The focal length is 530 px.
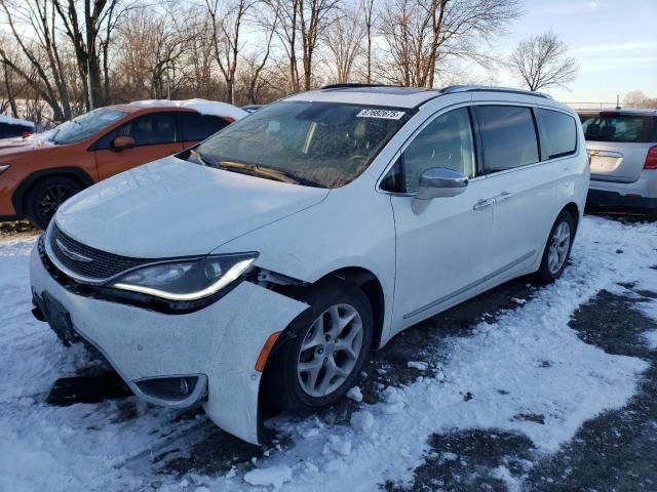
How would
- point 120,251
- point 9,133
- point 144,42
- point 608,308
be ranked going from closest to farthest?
point 120,251
point 608,308
point 9,133
point 144,42

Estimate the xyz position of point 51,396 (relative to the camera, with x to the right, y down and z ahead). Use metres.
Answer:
(-1.54, 0.84, 2.95)

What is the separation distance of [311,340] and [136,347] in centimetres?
85

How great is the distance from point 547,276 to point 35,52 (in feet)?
121

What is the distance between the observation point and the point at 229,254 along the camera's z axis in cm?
236

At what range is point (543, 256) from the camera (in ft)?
15.9

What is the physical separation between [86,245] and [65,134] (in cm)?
544

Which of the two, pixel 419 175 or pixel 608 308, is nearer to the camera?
pixel 419 175

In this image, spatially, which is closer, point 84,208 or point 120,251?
point 120,251

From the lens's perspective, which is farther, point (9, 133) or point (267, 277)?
point (9, 133)

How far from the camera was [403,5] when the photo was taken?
96.3 feet

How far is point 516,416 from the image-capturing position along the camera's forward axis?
2.98m

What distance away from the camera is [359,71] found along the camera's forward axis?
119ft

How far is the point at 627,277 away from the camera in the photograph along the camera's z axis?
18.0ft

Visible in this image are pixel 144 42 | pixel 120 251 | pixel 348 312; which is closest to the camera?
pixel 120 251

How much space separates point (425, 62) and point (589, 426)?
28.2 metres

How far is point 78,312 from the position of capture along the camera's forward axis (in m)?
2.46

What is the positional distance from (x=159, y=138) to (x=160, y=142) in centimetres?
7

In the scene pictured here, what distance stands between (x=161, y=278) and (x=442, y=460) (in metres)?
1.61

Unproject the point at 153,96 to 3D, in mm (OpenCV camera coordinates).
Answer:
(-12721, -10855, 38469)

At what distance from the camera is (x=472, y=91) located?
3.90 meters

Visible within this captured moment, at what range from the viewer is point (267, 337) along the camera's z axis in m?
2.37

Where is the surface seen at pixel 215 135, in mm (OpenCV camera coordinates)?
(-877, -853, 4094)
